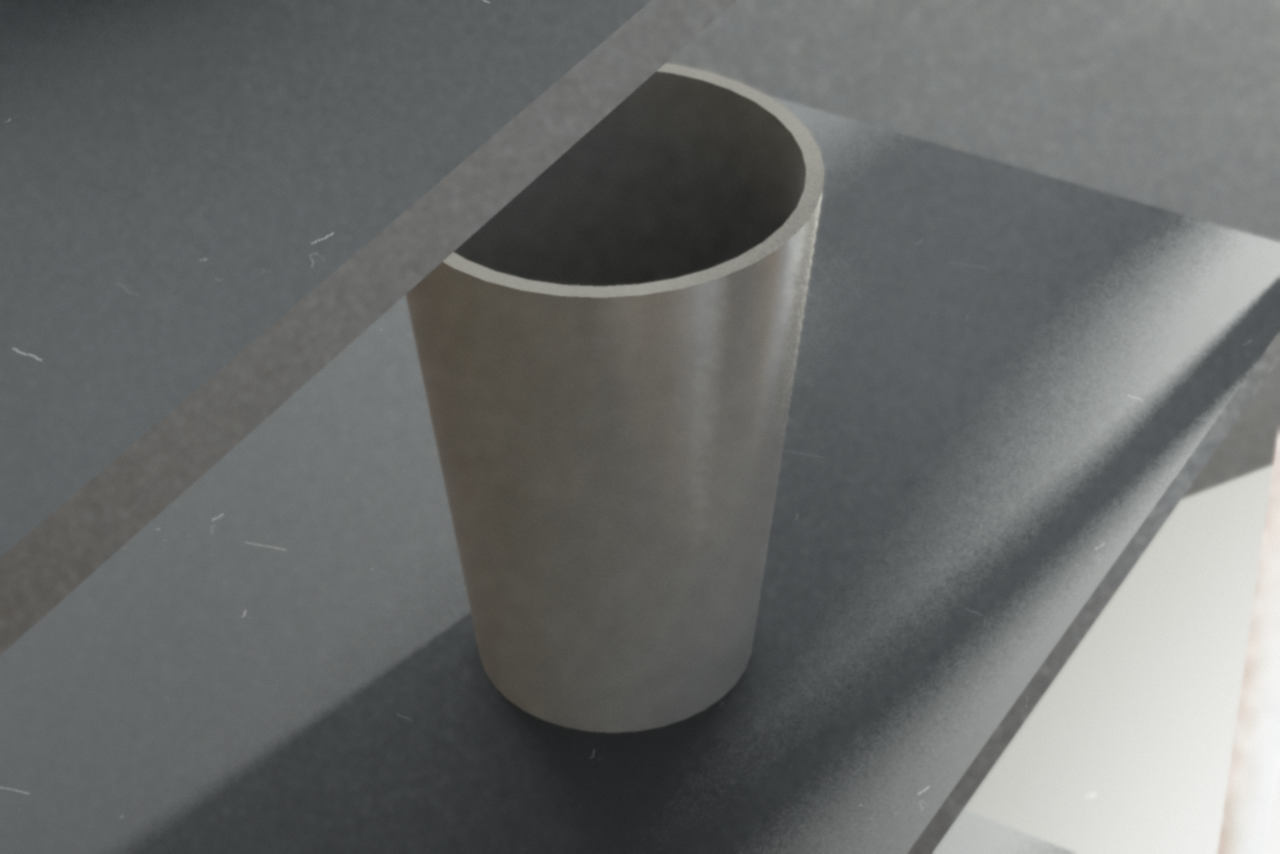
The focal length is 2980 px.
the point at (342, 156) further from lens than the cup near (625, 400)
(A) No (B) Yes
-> (A)
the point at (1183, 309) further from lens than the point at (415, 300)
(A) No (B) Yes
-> (B)
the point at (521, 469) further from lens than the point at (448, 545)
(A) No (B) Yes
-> (A)
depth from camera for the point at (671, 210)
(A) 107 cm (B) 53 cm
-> (B)
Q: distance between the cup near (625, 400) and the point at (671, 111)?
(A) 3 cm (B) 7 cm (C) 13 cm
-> (B)
